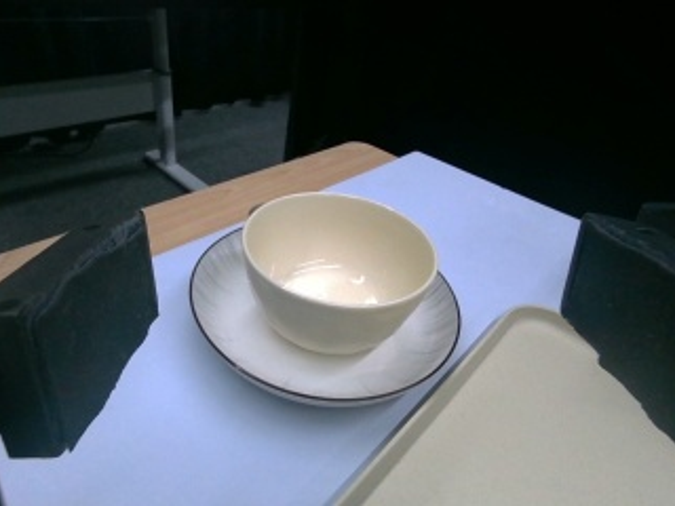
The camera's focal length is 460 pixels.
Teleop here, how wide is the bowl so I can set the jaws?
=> 0.113 metres
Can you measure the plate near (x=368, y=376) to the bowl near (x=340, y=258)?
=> 0.099 metres
